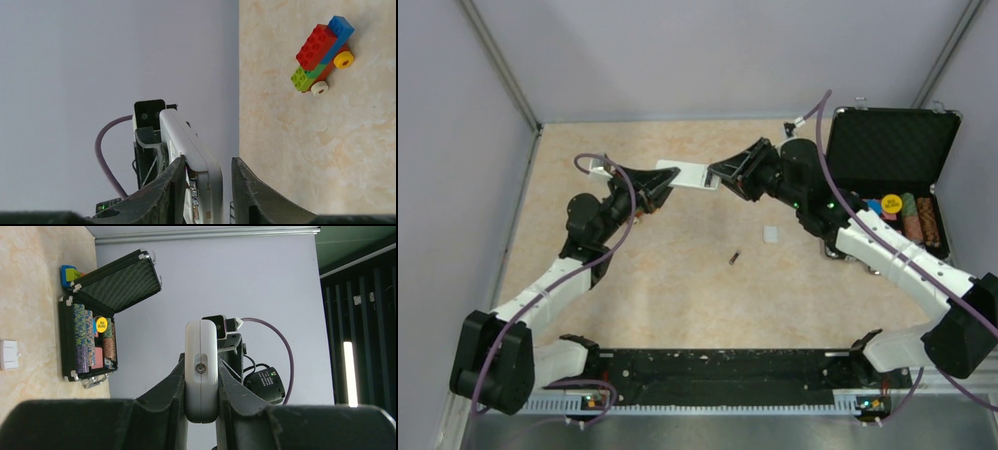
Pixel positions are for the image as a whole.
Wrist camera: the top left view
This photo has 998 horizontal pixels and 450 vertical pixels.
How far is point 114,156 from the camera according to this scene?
0.70 m

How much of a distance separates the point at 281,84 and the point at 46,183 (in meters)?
0.61

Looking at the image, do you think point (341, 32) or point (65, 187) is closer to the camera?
point (341, 32)

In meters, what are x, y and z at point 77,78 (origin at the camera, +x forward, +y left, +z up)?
(0.667, 0.298, 0.084)

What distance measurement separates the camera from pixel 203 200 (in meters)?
0.13

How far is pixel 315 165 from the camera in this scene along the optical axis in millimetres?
466

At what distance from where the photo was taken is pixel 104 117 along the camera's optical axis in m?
0.69

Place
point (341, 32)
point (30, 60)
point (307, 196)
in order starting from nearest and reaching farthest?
1. point (341, 32)
2. point (307, 196)
3. point (30, 60)

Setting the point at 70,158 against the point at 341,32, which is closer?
the point at 341,32

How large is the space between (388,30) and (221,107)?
0.50m

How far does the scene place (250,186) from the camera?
96 mm

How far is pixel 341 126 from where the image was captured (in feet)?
1.34

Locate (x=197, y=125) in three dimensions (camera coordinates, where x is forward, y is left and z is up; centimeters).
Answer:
(76.9, 0.0, -4.1)

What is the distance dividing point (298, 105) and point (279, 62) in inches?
4.49

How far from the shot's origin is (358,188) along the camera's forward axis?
1.242 feet

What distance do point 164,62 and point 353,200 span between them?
56.0 centimetres

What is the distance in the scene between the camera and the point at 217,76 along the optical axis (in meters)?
0.78
